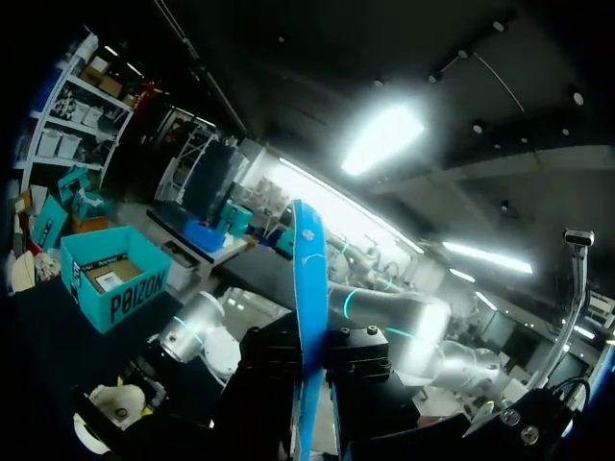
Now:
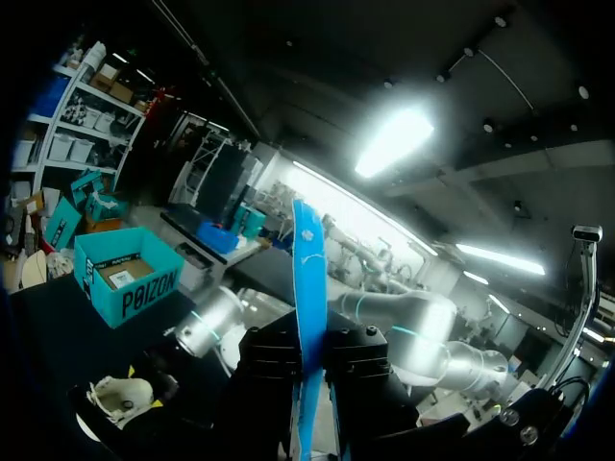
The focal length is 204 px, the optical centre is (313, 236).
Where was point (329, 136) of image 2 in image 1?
[315, 133]
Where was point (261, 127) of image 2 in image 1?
[248, 123]
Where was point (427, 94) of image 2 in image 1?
[417, 94]
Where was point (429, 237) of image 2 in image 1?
[415, 235]
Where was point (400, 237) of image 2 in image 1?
[386, 235]
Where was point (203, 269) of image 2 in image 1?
[189, 268]
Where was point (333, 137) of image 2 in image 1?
[320, 134]
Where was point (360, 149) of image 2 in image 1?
[347, 147]
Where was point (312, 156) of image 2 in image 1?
[299, 153]
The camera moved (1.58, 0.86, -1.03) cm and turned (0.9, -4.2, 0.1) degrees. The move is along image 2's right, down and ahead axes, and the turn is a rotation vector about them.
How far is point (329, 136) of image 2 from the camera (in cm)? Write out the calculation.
In image 1: (315, 133)
Lens distortion: too large to triangulate
Estimated depth ≈ 448.0 cm
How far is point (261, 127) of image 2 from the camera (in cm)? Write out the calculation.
In image 1: (248, 123)
Lens distortion: too large to triangulate
Estimated depth ≈ 491.7 cm
